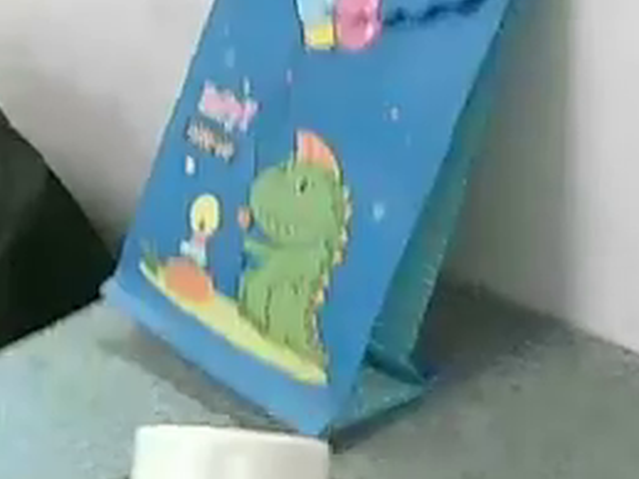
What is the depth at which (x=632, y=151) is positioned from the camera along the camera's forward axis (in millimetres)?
508

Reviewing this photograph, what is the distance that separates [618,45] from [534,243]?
118 mm

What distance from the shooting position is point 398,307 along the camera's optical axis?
512mm

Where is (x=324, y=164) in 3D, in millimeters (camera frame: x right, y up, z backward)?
(2, 36, -542)

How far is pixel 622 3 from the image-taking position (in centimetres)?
48.5

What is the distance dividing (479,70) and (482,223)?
4.78 inches

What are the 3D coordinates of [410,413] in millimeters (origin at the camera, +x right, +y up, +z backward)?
(43, -82, -523)

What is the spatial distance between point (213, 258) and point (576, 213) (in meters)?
0.18

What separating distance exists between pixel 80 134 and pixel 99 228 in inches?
3.14

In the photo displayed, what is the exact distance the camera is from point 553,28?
51.6cm

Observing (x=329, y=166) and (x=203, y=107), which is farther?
(x=203, y=107)

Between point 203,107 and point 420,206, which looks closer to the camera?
point 420,206

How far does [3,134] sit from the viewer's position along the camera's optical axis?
2.569 feet

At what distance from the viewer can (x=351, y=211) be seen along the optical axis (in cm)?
52.5

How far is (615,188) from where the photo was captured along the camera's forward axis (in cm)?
52.2

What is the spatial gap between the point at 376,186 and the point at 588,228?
10.8 cm

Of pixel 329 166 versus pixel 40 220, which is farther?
pixel 40 220

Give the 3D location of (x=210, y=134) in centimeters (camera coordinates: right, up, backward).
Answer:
(-5.9, 5.6, -60.1)

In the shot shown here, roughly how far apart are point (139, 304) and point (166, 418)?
8.6cm

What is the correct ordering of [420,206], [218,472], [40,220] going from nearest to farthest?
[218,472]
[420,206]
[40,220]

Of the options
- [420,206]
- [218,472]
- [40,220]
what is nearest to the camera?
[218,472]

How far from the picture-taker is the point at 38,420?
56.2cm

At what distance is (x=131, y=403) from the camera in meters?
0.56
